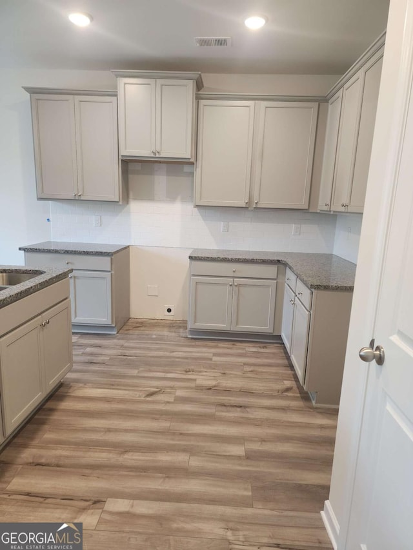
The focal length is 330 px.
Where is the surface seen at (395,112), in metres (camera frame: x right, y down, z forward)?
(0.60, -0.51, 1.03)

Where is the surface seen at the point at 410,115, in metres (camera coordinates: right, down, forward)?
(0.60, -0.47, 0.96)

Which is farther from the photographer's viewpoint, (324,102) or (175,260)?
(175,260)

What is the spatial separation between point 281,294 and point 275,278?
180mm

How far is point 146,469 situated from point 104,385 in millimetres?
968

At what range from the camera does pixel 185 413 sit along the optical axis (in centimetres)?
226

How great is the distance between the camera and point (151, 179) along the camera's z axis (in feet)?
12.5

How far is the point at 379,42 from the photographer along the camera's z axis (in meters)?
2.11

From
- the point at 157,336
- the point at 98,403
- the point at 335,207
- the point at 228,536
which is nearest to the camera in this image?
the point at 228,536

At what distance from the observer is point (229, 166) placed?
3.42 metres

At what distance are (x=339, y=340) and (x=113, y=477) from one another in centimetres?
168

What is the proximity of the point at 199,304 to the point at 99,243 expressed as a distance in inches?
58.1

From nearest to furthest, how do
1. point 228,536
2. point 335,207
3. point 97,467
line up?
point 228,536 → point 97,467 → point 335,207

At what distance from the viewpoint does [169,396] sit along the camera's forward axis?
2.47 m

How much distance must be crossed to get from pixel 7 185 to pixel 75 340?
6.68 ft

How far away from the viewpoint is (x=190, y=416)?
2229 mm

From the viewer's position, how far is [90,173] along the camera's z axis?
11.4ft

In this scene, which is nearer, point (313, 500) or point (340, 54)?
point (313, 500)

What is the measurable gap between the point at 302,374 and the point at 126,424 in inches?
51.1

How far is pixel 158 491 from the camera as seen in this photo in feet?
5.38

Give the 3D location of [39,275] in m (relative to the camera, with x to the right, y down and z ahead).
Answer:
(-1.16, 0.00, 2.28)

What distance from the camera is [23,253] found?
388 centimetres

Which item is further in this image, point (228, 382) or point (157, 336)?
point (157, 336)
